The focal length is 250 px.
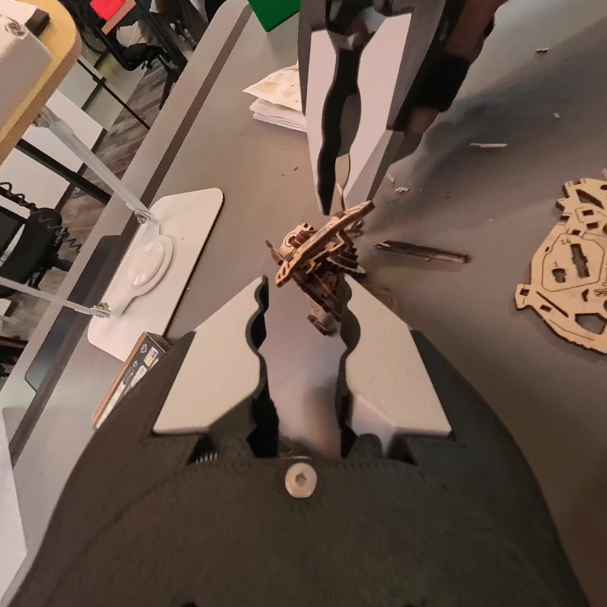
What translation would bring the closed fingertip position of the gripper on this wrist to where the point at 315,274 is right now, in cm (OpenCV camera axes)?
(0.7, -0.1, -0.9)

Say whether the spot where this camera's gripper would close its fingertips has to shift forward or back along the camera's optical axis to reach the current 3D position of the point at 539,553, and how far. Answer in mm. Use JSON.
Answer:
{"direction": "back", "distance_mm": 108}

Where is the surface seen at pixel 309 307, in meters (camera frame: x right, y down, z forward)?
(0.004, 0.003, 0.190)

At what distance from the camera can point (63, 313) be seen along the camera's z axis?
41.3 cm

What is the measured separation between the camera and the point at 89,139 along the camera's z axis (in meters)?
3.63

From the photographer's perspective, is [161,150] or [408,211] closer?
[408,211]

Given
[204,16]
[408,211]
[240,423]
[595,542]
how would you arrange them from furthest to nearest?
[204,16]
[408,211]
[595,542]
[240,423]

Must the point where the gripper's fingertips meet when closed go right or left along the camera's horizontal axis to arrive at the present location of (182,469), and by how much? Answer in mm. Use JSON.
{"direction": "left", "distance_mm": 26}

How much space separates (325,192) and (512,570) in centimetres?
19.3

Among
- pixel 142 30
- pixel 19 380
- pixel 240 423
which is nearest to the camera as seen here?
pixel 240 423

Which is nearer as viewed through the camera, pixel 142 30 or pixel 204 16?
pixel 142 30

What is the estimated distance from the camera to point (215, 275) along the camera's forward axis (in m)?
0.26

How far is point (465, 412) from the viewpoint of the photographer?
0.215 ft

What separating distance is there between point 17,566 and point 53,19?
49.3 cm

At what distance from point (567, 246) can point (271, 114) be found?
31.8 cm

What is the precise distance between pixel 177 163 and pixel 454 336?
46.5 centimetres

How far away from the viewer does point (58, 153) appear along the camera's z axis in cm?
331.0

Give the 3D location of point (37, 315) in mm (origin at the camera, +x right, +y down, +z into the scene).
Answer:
(-2498, 111, 2395)

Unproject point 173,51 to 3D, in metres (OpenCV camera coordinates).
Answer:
(-0.883, -1.715, 1.732)

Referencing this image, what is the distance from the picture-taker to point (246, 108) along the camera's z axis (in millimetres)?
367

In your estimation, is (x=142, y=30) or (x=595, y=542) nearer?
(x=595, y=542)

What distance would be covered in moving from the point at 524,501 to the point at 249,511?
0.05 metres

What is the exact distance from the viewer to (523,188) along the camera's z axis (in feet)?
0.49

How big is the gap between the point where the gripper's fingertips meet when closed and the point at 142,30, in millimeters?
3160

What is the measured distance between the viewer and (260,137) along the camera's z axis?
0.32 m

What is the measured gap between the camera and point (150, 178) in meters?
0.45

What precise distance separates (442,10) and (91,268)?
52.5 cm
